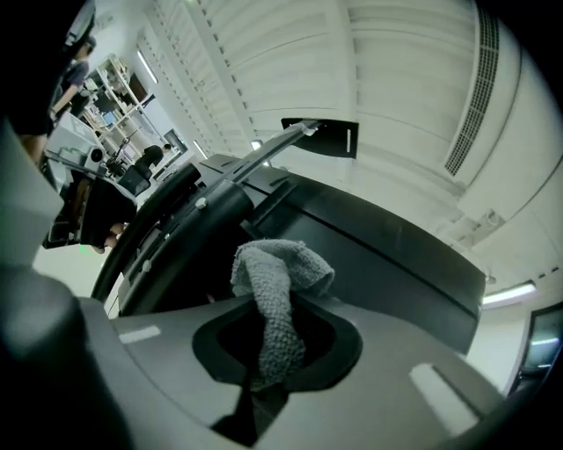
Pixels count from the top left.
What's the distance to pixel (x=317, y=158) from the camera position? Close to 172.4 cm.
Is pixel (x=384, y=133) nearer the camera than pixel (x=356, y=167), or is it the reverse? Pixel (x=384, y=133), I think.
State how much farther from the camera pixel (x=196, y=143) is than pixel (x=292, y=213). 305.1 cm.
